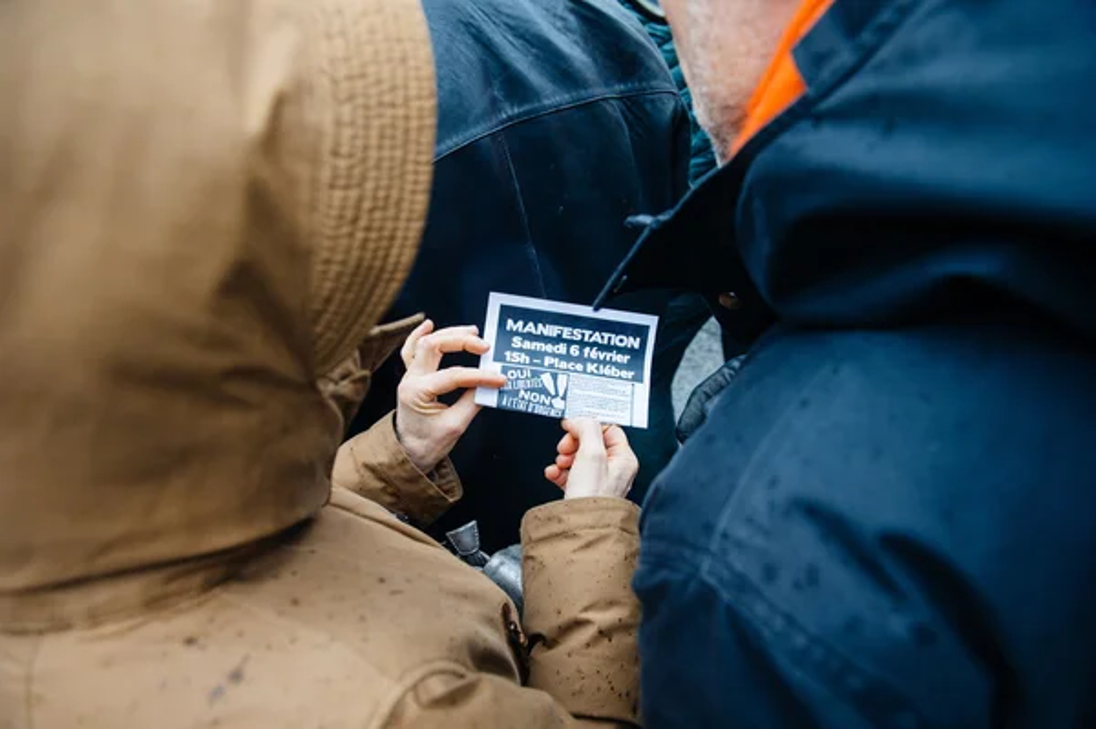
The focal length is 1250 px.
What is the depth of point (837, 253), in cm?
74.5
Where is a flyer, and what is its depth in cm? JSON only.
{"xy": [569, 360], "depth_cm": 107.6}
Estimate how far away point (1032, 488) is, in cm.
71.2
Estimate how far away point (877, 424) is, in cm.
72.4
